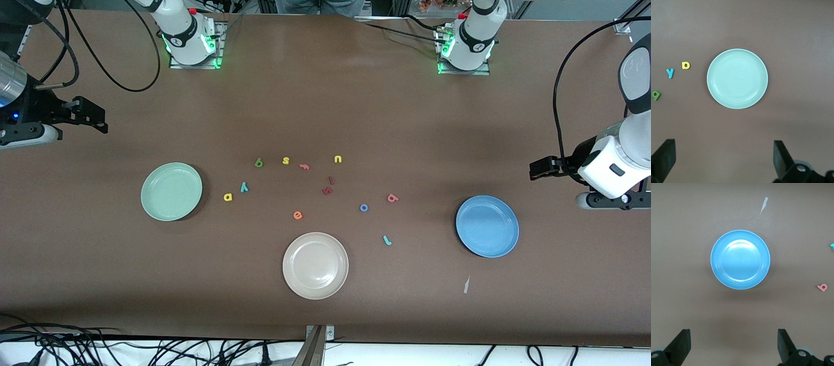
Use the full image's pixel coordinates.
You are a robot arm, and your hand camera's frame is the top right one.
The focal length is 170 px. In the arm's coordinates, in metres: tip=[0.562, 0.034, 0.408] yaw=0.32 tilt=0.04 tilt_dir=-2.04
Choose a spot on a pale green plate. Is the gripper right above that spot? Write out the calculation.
Pale green plate: pixel (737, 78)
Spot straight below the gripper: (736, 83)
Error right in the picture ~ 0.004 m
Error up in the picture ~ 0.016 m
Picture right, in the arm's axes = (cos(yaw), sin(yaw)) = (cos(0.32), sin(0.32)) = (0.949, 0.315)
Picture up, in the arm's axes = (-sin(yaw), cos(yaw)) = (-0.315, 0.949)
Move = error right * picture right + error up * picture up = 0.004 * (0.949, 0.315) + 0.016 * (-0.315, 0.949) = (-0.001, 0.016) m
Goal = tip + move = (0.562, 0.034) + (-0.001, 0.016) = (0.561, 0.050) m
Length of the move = sqrt((-0.001)**2 + 0.016**2) = 0.016 m
Lined up (within 0.02 m)? 0.016 < 0.02, so yes
